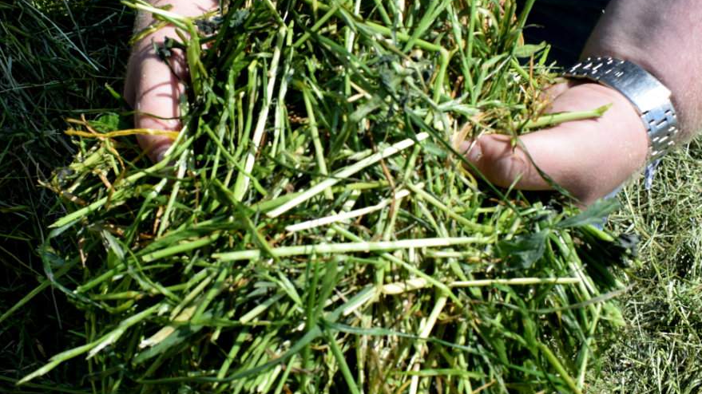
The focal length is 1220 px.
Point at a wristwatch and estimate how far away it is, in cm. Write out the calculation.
Position in the image: (638, 96)
Edge pixels: (588, 57), (676, 135)
Size in pixels = sqrt((676 - 588)^2 + (135 - 57)^2) = 118 px
True size ≈ 7.0 cm
Distance from the camera = focal length * true size / size in pixels = 1220 * 7.0 / 118 = 72.4 cm
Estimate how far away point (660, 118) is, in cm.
72.5
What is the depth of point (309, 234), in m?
0.624
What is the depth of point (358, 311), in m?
0.614
